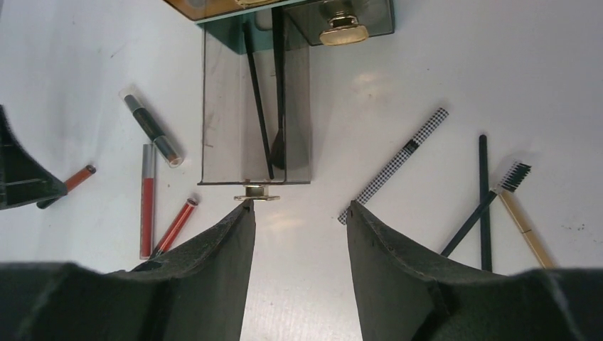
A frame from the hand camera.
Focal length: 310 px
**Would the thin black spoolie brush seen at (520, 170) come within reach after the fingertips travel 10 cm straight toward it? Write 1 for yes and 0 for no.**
0

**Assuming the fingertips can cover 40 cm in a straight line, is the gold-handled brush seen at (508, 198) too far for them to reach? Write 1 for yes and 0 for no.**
0

